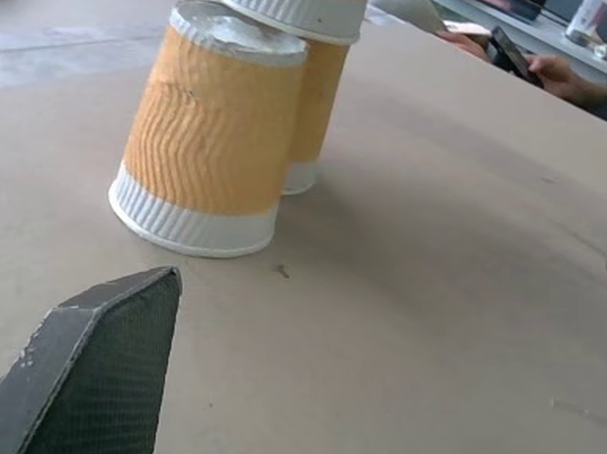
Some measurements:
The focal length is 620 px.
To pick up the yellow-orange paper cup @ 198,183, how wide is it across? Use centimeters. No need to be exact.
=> I'd estimate 6 cm.
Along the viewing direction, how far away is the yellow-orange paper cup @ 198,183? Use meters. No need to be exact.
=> Close to 0.24 m.
